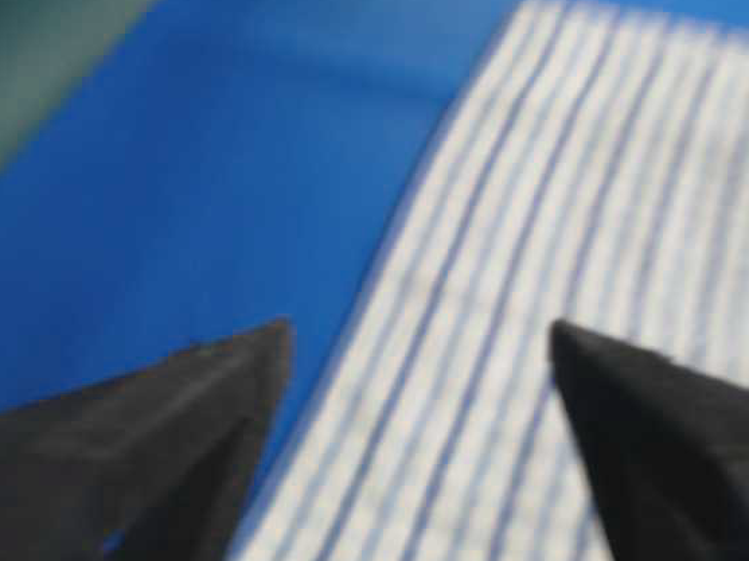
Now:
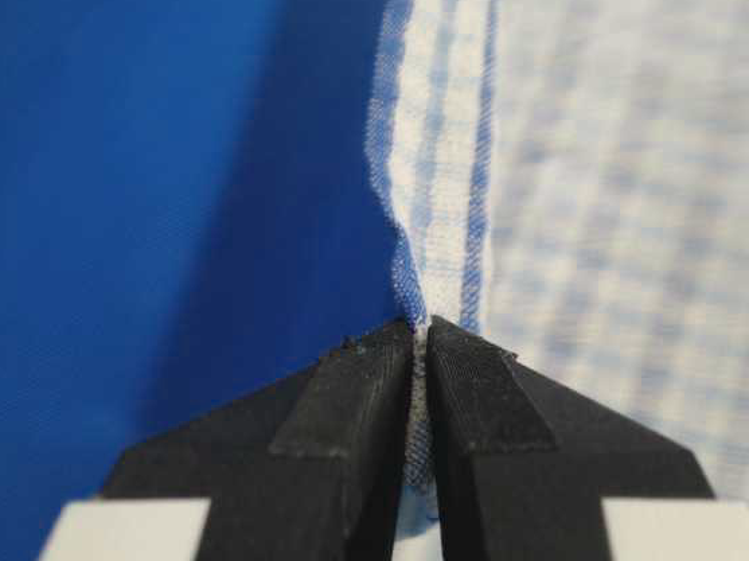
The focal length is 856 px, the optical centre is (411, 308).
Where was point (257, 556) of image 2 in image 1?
on the gripper
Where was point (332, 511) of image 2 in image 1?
on the gripper
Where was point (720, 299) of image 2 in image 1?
hidden
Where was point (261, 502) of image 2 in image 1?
on the gripper
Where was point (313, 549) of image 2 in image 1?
on the gripper
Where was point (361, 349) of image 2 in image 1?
on the gripper
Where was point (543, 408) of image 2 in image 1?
on the gripper
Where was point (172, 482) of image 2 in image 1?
on the gripper
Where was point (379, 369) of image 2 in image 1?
on the gripper
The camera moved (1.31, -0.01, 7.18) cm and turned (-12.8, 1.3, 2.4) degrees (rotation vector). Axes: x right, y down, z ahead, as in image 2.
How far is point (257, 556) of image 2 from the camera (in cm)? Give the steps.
Match in image 1: it moves with the camera, so can't triangulate
Depth by eye ≈ 6.9 cm
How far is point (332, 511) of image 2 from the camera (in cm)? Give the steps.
Match in image 1: it moves with the camera, so can't triangulate
Depth by eye ≈ 7.7 cm
